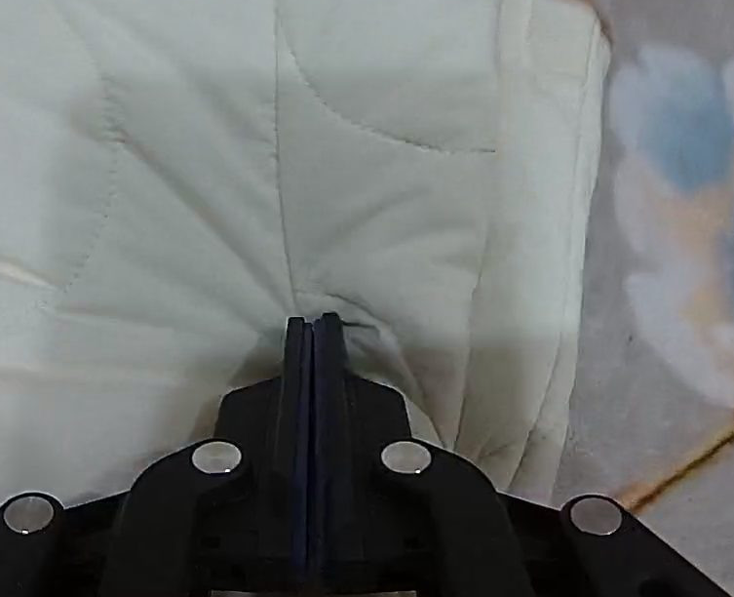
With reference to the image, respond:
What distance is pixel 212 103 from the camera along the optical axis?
123 millimetres

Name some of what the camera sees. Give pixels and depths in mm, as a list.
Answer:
- cream quilted garment (174, 141): 122 mm

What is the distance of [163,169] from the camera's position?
0.401 feet

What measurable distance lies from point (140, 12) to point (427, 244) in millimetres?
86

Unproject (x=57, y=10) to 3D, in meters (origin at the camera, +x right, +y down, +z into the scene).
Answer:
(-0.078, -0.070, 0.125)

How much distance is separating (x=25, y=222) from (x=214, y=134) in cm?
4.8

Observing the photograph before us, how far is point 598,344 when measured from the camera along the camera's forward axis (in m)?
0.177

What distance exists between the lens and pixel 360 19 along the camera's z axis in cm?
12.4

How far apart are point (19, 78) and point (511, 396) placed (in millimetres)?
137

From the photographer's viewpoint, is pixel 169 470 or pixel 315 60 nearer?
pixel 169 470

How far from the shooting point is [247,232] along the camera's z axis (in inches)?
4.85

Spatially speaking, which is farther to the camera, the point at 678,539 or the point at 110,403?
the point at 678,539

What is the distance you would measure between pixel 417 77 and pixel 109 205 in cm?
7.3

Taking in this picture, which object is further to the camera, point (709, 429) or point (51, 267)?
point (709, 429)

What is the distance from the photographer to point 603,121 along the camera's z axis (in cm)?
20.0

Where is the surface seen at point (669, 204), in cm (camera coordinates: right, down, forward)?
(10.5, -2.8, 18.9)

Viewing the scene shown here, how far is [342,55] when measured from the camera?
12.4 centimetres

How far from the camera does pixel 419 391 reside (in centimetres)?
12.0
